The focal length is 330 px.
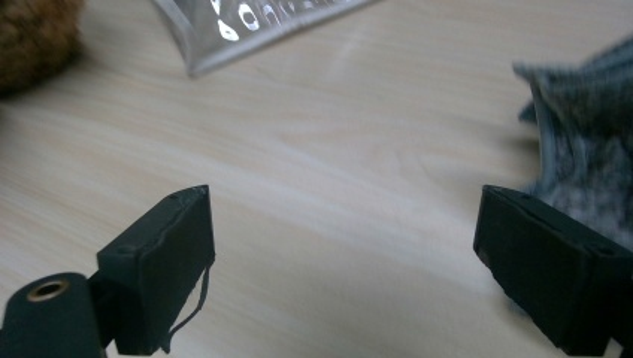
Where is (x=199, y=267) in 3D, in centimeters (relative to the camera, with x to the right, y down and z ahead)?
(-2.9, 2.2, 8.1)

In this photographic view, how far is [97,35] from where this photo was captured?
0.287 m

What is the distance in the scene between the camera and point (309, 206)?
18.6 cm

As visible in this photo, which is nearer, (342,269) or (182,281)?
(182,281)

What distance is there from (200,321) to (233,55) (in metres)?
0.200

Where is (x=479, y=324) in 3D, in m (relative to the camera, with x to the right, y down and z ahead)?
(0.076, 0.068, 0.149)

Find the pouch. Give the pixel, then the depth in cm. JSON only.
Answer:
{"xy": [588, 149], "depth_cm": 14.7}

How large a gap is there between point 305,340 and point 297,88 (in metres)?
0.167

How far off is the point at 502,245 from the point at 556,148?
0.374 ft

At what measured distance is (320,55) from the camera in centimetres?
25.8

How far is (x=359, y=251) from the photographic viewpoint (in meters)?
0.171

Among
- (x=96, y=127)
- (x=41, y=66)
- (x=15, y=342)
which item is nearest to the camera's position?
(x=15, y=342)

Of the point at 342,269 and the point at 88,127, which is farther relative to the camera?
the point at 88,127

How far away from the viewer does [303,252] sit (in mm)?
172

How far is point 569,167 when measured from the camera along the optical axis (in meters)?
0.151

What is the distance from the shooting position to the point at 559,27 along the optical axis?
10.38 inches

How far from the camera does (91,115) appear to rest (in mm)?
234

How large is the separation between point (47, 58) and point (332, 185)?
247 millimetres
